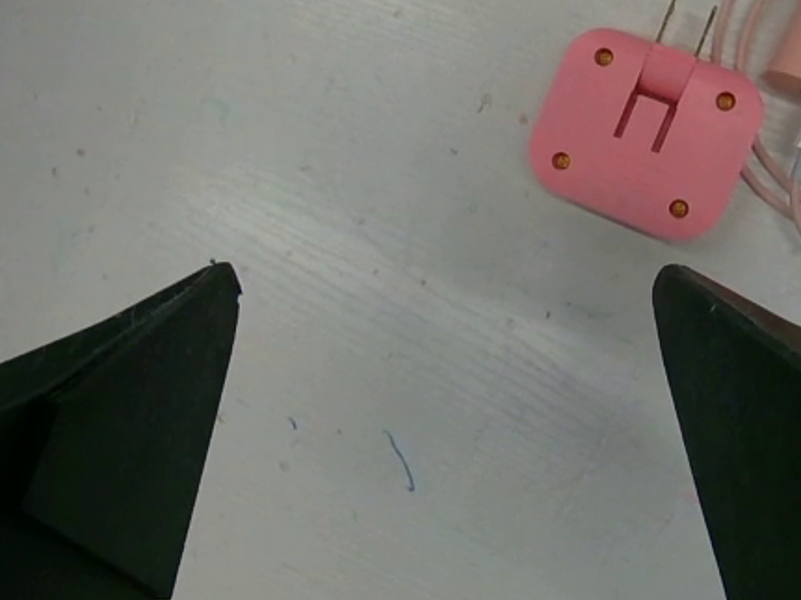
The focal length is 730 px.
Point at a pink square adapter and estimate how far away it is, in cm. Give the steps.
Position in the image: (645, 129)
Edge pixels: (549, 94), (740, 172)
Apparent size = sqrt((740 - 549)^2 + (172 - 94)^2) = 206 px
Physical size ≈ 6.4 cm
Distance from the camera = focal length * physical size / apparent size = 730 * 6.4 / 206 = 22.7 cm
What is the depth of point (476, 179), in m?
0.261
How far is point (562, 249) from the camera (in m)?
0.254
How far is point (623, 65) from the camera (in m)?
0.231
